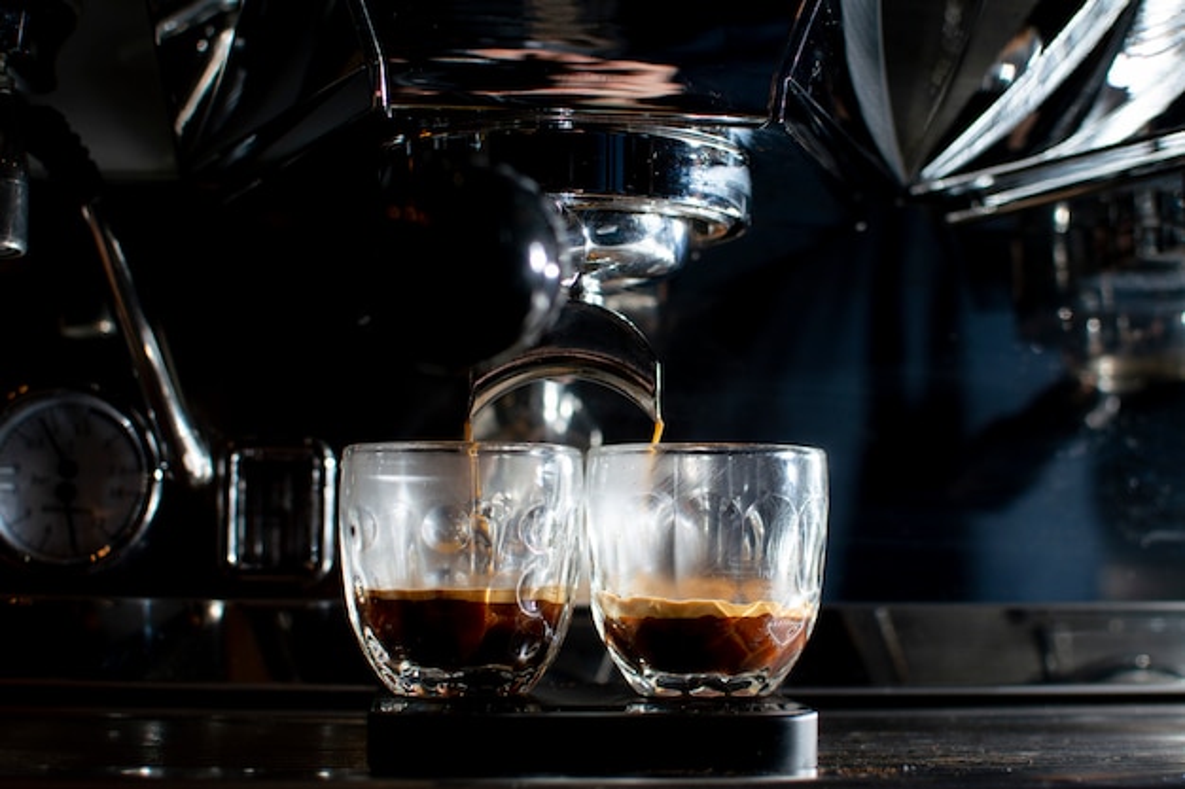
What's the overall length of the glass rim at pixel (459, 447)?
I make the glass rim at pixel (459, 447) about 5.9 centimetres.
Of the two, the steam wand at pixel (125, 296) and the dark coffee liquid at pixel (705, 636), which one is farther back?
I think the steam wand.
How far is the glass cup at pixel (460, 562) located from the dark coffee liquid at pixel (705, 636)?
Close to 6.2 centimetres.
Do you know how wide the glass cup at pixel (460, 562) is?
Something like 5.9 centimetres.
